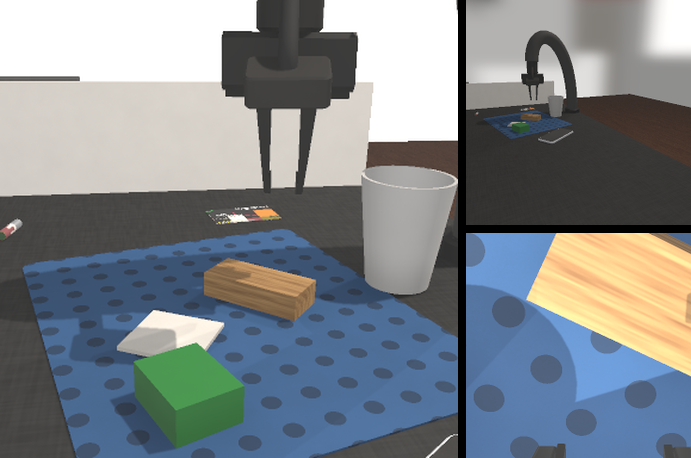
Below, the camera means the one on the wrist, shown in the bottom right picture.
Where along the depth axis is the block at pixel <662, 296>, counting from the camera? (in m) 0.165 m
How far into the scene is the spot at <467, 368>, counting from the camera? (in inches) 8.2 in
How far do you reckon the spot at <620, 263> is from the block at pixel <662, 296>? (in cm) 1.9 cm
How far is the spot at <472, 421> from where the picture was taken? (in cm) 21.9 cm
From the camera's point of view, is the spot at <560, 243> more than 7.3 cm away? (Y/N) Y
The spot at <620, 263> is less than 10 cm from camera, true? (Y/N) N
